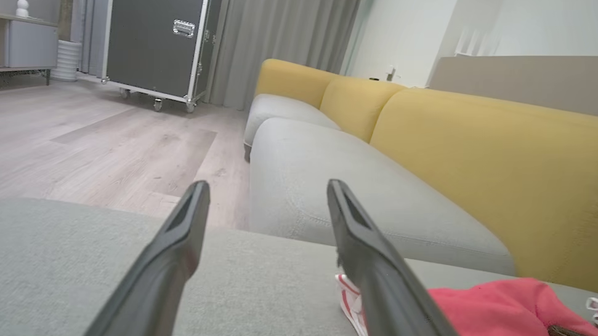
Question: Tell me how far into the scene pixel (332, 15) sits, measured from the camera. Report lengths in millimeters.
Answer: 3455 millimeters

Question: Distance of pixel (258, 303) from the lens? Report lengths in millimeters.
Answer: 272 millimeters

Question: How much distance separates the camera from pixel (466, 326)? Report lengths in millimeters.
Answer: 252 millimeters

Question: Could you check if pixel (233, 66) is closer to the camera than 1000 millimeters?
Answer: No

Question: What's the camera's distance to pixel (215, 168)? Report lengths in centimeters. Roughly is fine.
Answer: 158 centimeters

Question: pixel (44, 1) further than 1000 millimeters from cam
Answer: Yes

